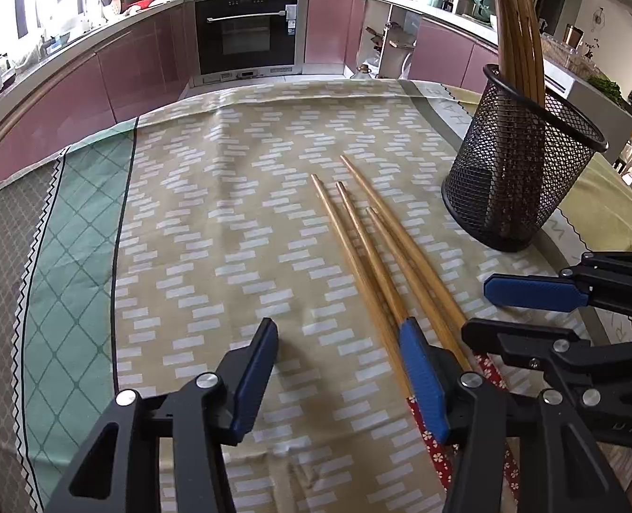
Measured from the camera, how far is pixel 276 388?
4.45 inches

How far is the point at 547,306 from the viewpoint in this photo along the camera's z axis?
113 millimetres

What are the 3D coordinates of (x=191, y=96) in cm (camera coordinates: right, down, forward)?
(-93.7, -116.1, 175.3)

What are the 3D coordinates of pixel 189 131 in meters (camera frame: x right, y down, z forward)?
(-0.106, -0.101, 0.206)

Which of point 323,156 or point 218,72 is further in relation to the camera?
point 218,72

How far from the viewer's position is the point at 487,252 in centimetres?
15.9

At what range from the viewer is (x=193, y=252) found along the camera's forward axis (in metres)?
0.149

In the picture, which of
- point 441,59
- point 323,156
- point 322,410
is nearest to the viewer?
point 322,410

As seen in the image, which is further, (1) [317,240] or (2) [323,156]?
(2) [323,156]

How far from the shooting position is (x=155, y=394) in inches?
4.14

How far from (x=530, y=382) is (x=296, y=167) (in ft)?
0.647

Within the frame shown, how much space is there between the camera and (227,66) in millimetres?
1811

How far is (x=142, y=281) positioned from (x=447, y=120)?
297 mm

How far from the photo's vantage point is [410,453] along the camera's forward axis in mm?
96

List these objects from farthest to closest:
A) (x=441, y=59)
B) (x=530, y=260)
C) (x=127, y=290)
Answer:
(x=441, y=59) → (x=530, y=260) → (x=127, y=290)

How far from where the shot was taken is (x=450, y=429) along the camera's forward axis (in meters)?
0.059

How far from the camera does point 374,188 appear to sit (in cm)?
18.5

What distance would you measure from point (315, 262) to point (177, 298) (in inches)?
2.90

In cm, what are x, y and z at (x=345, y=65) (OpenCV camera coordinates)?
(21.4, -154.2, 197.2)

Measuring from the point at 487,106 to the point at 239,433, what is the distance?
0.186 metres

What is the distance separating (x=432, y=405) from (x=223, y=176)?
0.572 feet

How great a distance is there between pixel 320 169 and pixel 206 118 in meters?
0.114

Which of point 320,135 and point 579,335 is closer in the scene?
point 579,335
